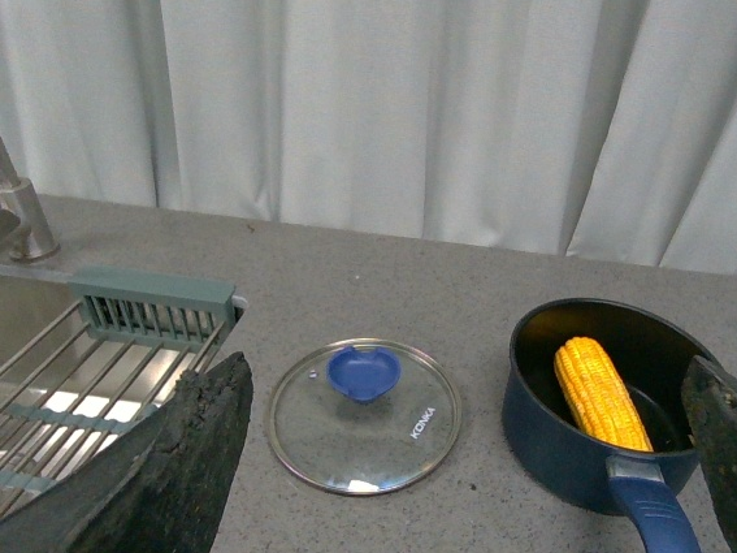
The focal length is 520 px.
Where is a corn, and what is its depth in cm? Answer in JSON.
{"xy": [595, 393], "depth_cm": 40.8}
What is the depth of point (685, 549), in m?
0.27
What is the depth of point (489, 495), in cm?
39.7
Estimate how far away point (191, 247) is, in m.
0.68
